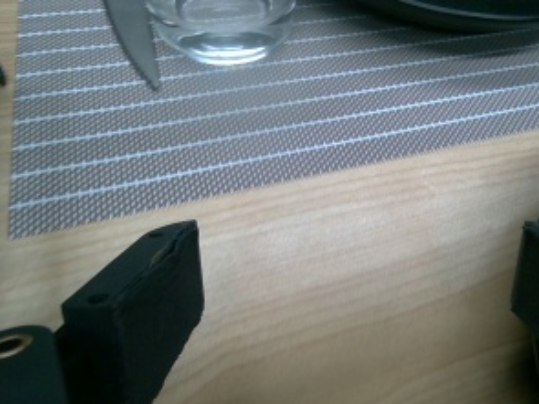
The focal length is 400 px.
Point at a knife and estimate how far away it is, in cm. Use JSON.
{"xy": [143, 59], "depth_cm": 17.3}
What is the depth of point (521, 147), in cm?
17.3
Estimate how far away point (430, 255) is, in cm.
14.3
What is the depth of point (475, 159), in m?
0.17
